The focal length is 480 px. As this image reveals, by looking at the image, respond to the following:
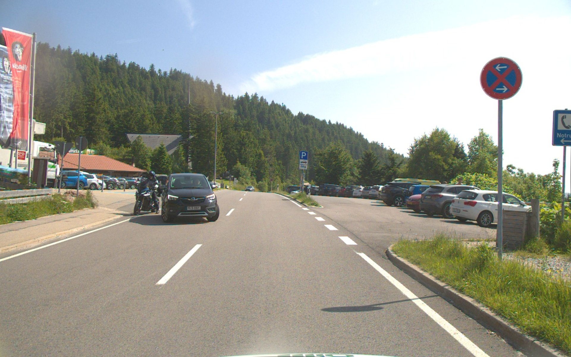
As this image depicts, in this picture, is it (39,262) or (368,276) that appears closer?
(368,276)

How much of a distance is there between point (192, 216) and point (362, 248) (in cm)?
699

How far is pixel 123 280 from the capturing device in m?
7.00

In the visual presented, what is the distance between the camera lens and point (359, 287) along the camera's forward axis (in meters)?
6.82

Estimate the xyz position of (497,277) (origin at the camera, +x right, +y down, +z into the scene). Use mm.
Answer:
(2548, 1191, 5914)

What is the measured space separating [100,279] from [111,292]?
1016 mm

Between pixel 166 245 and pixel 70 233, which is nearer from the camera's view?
pixel 166 245

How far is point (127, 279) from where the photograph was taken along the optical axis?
285 inches

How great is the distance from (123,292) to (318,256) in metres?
3.97

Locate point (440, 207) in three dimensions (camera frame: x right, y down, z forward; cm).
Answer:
(704, 143, 2244)

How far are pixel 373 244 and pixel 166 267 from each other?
4910 mm

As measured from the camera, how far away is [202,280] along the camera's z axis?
723 centimetres

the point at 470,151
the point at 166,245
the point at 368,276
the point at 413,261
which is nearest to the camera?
the point at 368,276

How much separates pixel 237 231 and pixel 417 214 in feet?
41.9

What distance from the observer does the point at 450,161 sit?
191ft

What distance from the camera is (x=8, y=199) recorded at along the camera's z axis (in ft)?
49.1

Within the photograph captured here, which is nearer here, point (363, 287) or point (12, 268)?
point (363, 287)

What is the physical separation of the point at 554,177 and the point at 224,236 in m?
27.6

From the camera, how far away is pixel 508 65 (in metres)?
6.94

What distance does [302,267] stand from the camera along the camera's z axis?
8.14 meters

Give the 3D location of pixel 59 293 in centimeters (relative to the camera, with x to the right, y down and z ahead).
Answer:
(-308, 150, 639)

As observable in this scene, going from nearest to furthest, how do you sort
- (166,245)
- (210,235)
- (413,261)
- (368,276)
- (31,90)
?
1. (368,276)
2. (413,261)
3. (166,245)
4. (210,235)
5. (31,90)

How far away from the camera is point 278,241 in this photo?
451 inches
